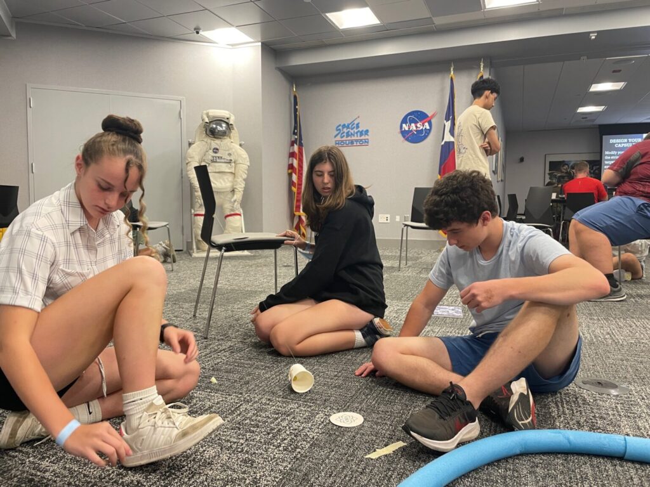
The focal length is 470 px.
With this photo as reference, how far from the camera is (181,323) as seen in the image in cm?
240

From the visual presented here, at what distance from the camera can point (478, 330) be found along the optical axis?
4.77 ft

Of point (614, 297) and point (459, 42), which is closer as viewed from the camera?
point (614, 297)

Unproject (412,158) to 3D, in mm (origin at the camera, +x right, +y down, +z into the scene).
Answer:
(1155, -1122, 6188)

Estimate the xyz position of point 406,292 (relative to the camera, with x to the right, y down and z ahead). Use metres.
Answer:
(0.57, 0.34, 3.25)

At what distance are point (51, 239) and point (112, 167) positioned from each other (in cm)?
20

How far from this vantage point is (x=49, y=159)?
5297 mm

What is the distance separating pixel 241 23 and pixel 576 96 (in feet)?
20.9

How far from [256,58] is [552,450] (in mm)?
5789

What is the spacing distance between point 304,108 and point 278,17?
1766mm

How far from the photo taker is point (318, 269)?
1883 mm

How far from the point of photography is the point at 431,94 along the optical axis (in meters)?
6.05

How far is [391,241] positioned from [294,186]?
5.22 feet

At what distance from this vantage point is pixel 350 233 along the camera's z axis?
6.24ft

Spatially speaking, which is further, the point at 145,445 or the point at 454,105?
the point at 454,105

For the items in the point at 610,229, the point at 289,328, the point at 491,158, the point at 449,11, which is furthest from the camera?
the point at 491,158

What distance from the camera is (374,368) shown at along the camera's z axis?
1595mm

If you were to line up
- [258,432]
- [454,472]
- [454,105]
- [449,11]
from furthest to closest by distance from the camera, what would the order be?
[454,105]
[449,11]
[258,432]
[454,472]

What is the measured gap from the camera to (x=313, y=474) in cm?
102

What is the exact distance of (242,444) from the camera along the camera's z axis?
1.16 meters

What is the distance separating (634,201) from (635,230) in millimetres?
179

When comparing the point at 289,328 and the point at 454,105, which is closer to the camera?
the point at 289,328

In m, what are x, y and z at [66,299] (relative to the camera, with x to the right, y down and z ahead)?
(-0.54, 0.12, 0.97)
